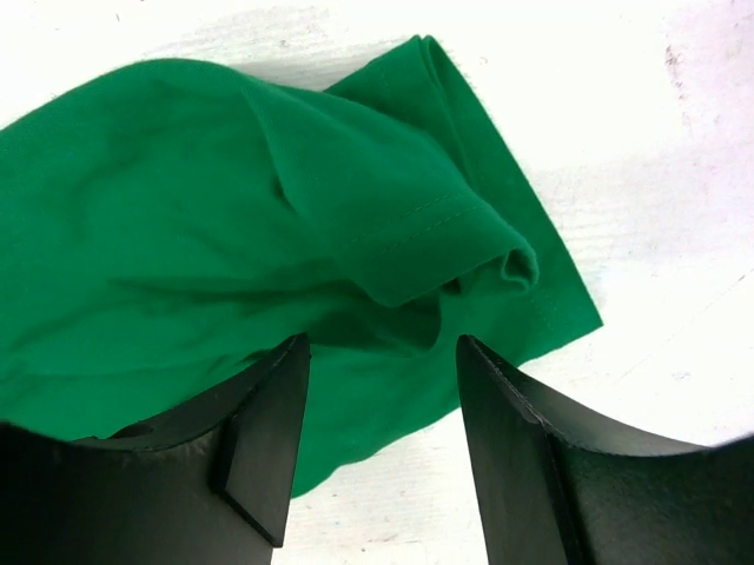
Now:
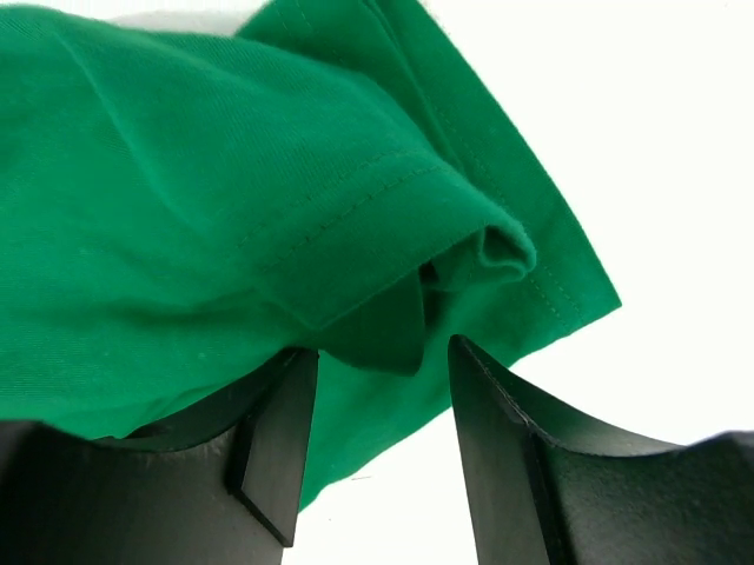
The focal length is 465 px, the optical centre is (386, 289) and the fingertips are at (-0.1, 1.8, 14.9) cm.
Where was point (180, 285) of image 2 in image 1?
[255, 273]
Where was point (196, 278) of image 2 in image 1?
[269, 269]
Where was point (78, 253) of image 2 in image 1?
[175, 239]
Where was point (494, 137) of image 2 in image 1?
[510, 186]
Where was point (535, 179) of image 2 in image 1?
[540, 221]
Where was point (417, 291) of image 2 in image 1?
[439, 297]
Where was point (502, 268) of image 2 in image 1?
[513, 283]
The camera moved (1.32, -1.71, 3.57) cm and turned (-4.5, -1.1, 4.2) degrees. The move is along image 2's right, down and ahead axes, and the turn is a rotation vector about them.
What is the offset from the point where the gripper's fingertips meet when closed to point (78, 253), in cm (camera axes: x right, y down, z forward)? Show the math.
In image 1: (175, 239)
Lens distortion: small
Without the rotation = (175, 239) rotated by (4.5, 1.1, -4.2) degrees = (179, 218)
Shift in x = 179 - 78 = 101 px
Pixels from centre = 179 - 386 = -207 px
Depth = (focal length * move right - pixels from centre * move ahead) / shift = (465 * 1.32 - (-207) * 3.57) / 101 = (613.8 - (-738.99)) / 101 = 1352.79 / 101 = 13.4 cm
Right of the camera = (x - centre x) * depth / focal length = (78 - 386) * 13.4 / 465 = -8.9 cm
Down from the camera = (y - centre y) * depth / focal length = (253 - 289) * 13.4 / 465 = -1.0 cm
From the fingertips = (right, down, depth) - fingertips = (-8.9, -1.0, 13.4) - (-0.1, 1.8, 14.9) = (-8.8, -2.8, -1.5) cm
Is that point where the fingertips would close? no
